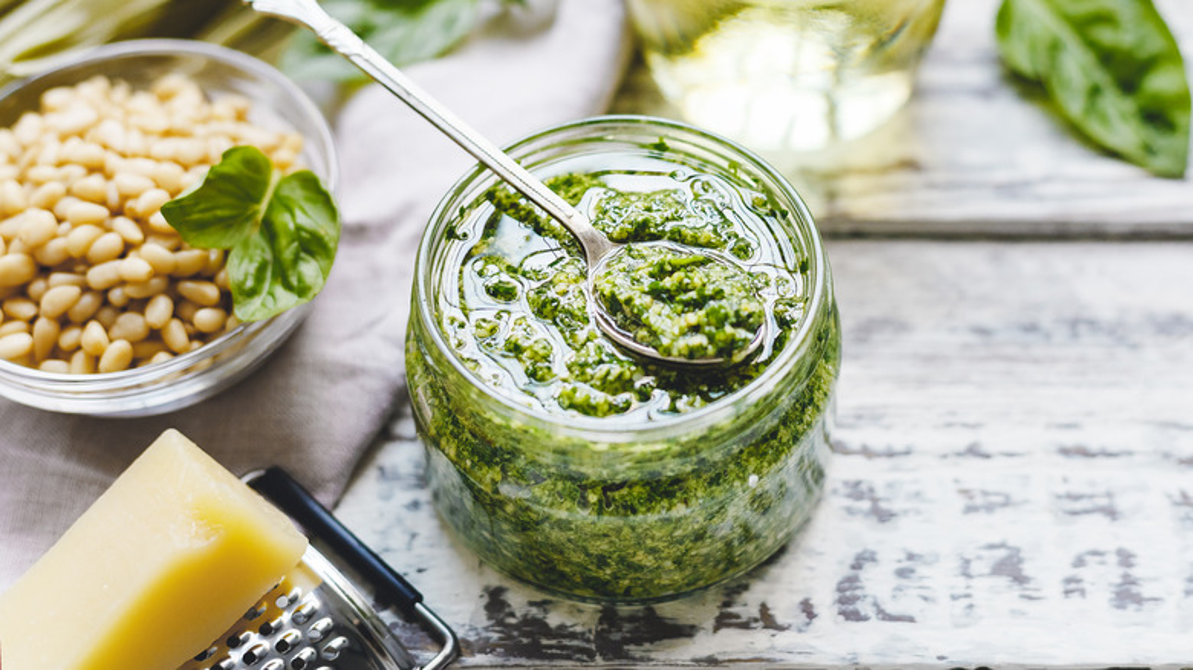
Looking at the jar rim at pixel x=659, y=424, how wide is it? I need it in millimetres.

Around 77 millimeters across.

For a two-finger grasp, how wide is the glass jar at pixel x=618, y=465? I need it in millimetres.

I'd say 81 millimeters.

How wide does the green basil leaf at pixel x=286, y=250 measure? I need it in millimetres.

Just about 19 millimeters.

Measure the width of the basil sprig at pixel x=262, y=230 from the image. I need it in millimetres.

Around 34 millimeters across.

